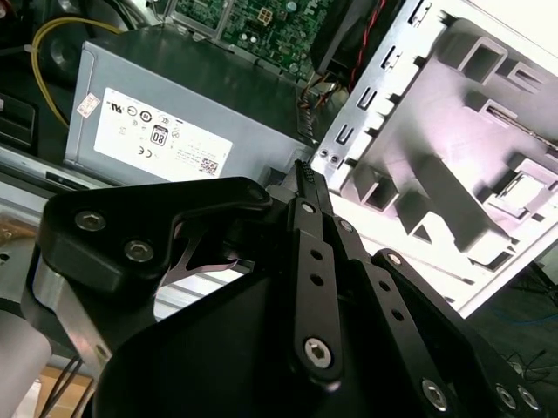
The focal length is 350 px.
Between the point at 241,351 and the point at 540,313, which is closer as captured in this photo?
the point at 241,351

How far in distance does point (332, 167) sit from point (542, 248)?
1.309ft

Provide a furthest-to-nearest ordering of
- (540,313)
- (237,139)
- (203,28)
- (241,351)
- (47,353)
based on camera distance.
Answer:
(540,313) → (47,353) → (203,28) → (237,139) → (241,351)

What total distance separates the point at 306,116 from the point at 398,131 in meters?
0.150

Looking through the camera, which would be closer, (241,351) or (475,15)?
(241,351)

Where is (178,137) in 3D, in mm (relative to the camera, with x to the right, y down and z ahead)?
(-60, -42, 208)

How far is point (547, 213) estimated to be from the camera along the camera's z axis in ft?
1.352

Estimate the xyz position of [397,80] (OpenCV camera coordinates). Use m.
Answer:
(0.117, -0.123, 0.337)

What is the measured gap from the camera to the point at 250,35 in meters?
0.303

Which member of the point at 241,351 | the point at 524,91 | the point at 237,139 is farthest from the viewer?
the point at 524,91

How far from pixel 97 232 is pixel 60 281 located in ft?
0.045

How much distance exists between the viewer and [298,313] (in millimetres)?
72

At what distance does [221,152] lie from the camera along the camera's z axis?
0.213 meters

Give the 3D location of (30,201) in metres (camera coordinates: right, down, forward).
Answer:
(-0.161, -0.003, 0.222)

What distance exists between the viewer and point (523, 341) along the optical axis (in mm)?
1806

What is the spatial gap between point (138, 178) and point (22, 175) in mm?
71

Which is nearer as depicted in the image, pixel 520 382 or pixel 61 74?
pixel 520 382

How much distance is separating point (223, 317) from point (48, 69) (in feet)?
1.214

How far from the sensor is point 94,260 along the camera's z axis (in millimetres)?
71

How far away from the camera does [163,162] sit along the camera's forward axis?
0.713 ft

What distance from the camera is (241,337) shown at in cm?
7.0

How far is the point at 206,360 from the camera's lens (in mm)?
63
